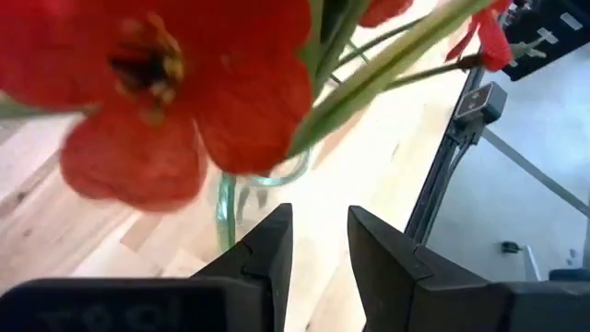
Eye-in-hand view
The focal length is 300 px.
the spot at x=194, y=254 camera depth (metres) ... 0.26
the spot at x=534, y=123 distance from viewpoint (metres) ... 1.79
the spot at x=534, y=123 to the spot at x=499, y=160 straight line (metres) ... 0.45
real distance the spot at x=526, y=201 to the spot at x=194, y=254 (metres) ... 1.87
